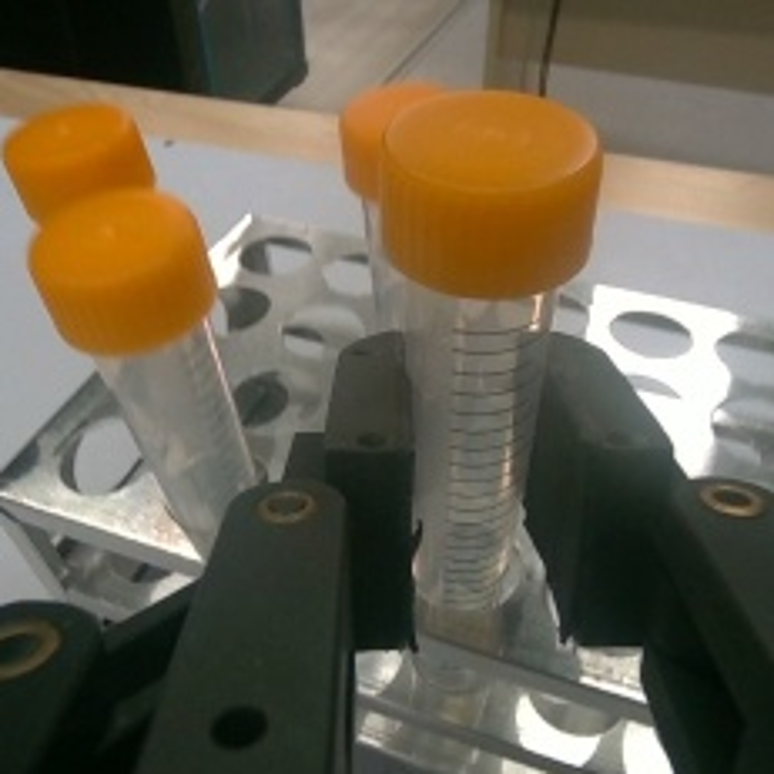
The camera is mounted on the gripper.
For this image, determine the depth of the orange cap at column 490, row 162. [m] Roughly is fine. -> 0.06 m
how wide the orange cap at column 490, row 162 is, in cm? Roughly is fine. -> 2 cm
